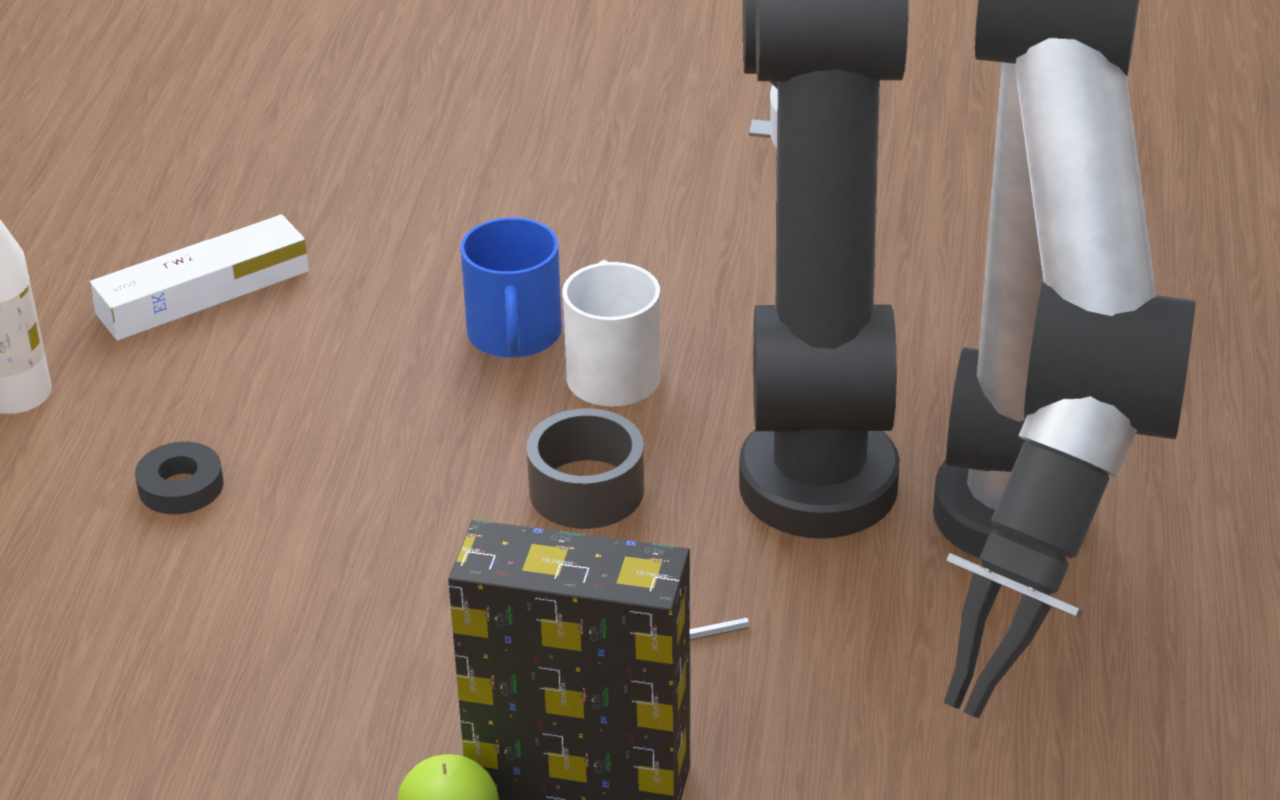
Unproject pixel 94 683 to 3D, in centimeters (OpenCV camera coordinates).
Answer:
(-40.7, 21.2, 183.5)

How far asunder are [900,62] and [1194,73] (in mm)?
806

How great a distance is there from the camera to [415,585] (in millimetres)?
1913

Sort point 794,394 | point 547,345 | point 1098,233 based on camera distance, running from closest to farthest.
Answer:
point 1098,233 < point 794,394 < point 547,345

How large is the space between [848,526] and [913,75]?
0.710 m

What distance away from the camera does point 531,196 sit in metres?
2.333

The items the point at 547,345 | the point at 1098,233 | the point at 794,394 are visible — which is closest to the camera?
the point at 1098,233

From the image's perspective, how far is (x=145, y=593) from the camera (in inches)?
75.22

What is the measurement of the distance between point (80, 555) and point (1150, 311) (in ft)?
2.850

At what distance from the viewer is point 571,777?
1704 millimetres

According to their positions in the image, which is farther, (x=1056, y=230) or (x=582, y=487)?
(x=582, y=487)

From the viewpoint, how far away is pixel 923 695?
181.2cm

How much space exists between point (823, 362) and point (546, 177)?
57.0 centimetres

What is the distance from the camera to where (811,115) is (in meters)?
1.803

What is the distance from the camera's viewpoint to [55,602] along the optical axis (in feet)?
6.247

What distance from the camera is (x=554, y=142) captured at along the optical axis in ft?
7.895

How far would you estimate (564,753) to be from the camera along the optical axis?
5.545 ft

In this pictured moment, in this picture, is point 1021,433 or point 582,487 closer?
point 1021,433

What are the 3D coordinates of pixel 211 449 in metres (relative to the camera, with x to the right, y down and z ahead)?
(-0.352, 0.041, 2.017)

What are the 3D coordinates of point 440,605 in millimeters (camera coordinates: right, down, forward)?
(-154, 159, 1895)

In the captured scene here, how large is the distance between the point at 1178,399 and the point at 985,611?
0.191 metres

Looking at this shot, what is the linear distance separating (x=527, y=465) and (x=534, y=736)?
34.3cm
